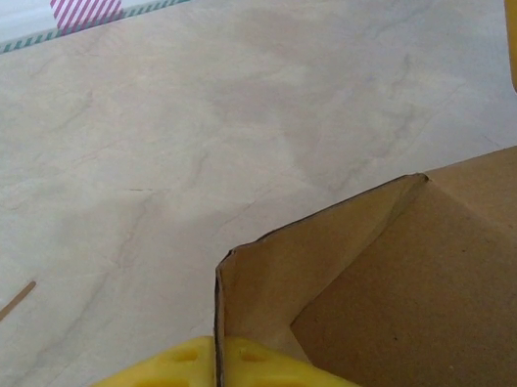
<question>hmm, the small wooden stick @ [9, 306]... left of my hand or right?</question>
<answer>Left.</answer>
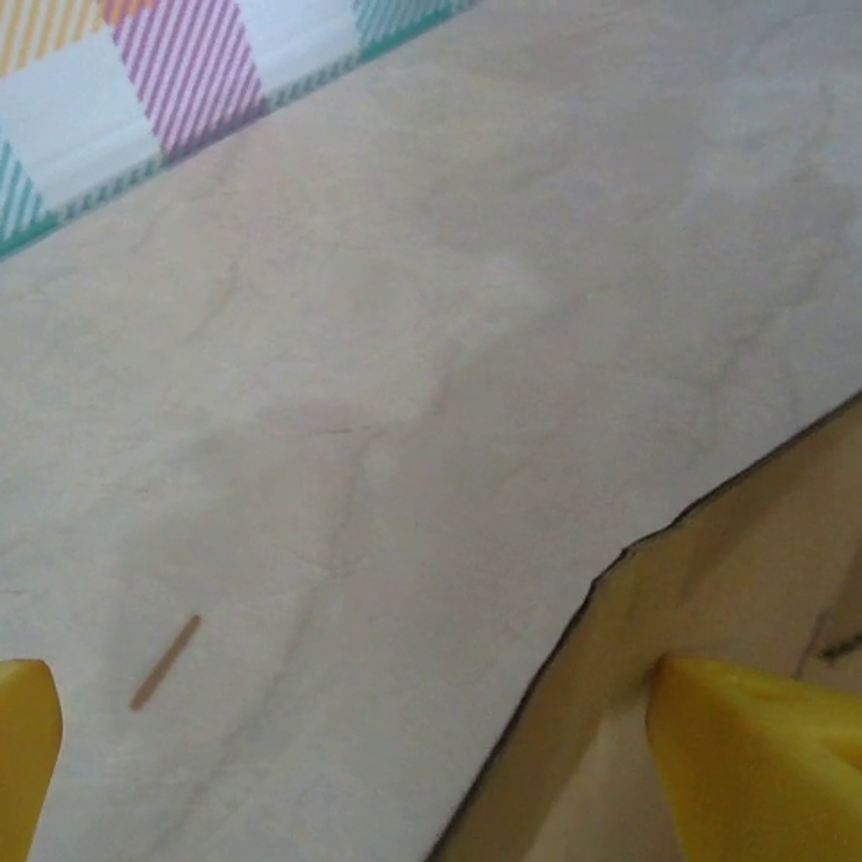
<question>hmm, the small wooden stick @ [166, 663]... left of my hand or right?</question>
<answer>Left.</answer>
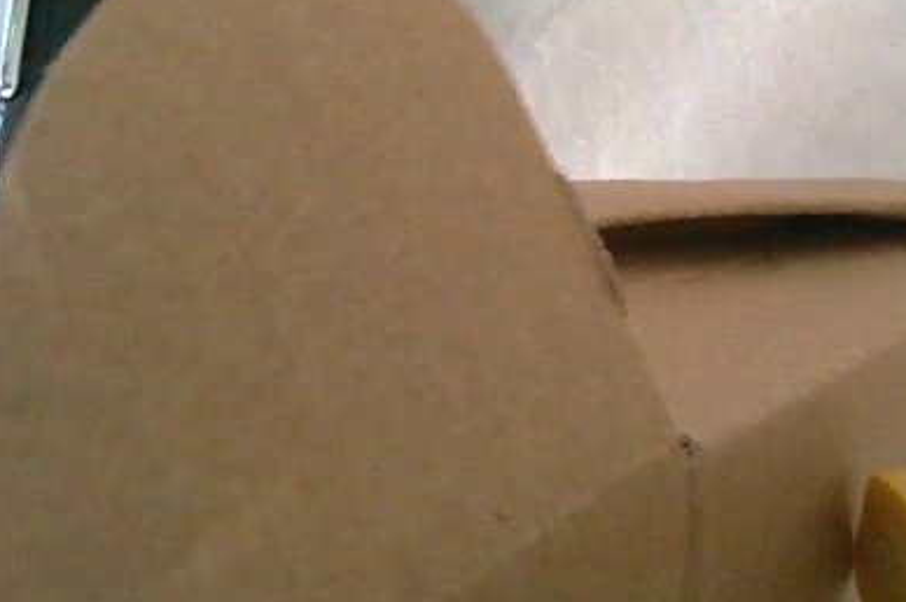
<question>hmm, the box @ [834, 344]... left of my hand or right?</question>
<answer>Right.</answer>
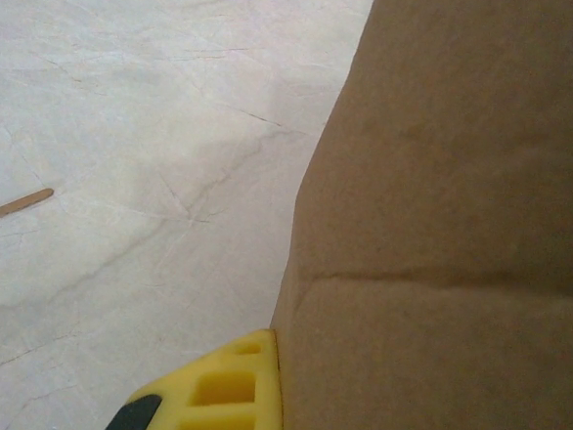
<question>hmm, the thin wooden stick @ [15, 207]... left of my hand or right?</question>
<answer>Left.</answer>
